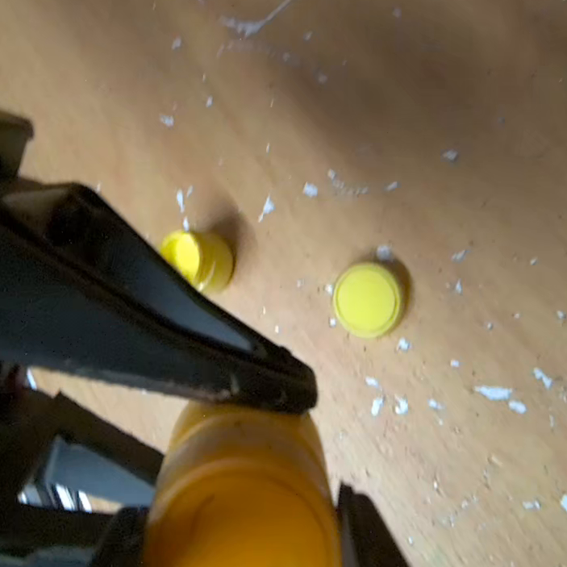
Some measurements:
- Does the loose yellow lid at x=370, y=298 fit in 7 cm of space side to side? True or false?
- True.
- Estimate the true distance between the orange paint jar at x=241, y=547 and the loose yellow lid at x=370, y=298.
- My estimate is 18.5 cm.
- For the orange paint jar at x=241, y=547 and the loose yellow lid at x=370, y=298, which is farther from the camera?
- The farther one is the loose yellow lid.
